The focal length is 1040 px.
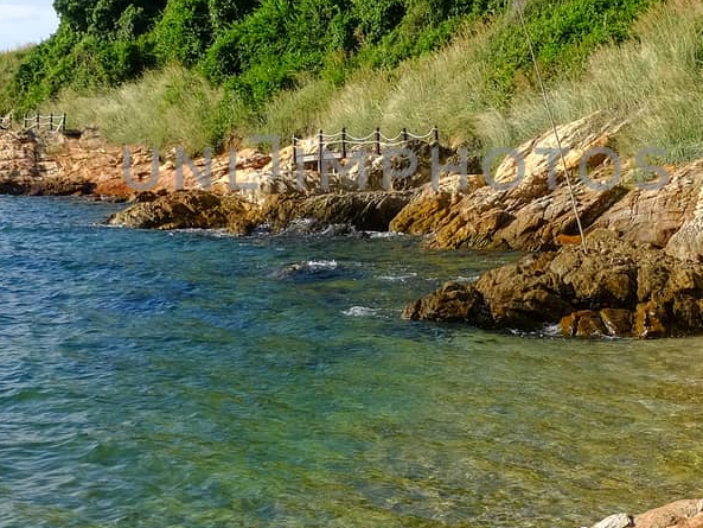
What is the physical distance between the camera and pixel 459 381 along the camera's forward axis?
10.2 meters

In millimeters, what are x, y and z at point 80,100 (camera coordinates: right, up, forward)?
(-11016, 6723, 42503)

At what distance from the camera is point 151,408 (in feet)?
32.1

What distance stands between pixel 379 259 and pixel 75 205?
1456 cm

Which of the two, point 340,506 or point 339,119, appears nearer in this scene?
point 340,506

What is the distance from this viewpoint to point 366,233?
21.4 meters

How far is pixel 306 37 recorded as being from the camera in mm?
35582

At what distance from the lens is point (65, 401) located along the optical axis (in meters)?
10.1

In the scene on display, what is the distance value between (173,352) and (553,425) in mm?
5017

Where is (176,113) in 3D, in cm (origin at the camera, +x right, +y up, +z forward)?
(-584, 508, 3483)

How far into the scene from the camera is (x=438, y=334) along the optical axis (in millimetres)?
12231

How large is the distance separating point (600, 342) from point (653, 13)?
13.0 metres

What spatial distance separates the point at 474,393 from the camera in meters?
9.77

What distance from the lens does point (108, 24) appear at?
1809 inches

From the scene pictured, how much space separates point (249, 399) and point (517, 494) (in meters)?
3.52

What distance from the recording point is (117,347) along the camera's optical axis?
12.4 metres

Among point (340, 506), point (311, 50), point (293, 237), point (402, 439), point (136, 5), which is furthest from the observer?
point (136, 5)

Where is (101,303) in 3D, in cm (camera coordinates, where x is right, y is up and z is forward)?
(-356, -52, 1519)

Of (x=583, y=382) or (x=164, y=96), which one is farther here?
(x=164, y=96)

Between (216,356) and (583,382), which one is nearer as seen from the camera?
(583,382)

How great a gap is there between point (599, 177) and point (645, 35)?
15.5 ft

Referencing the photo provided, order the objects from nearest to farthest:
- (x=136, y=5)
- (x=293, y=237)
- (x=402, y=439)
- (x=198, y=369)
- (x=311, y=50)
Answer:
(x=402, y=439) → (x=198, y=369) → (x=293, y=237) → (x=311, y=50) → (x=136, y=5)

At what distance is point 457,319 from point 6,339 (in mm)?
5478
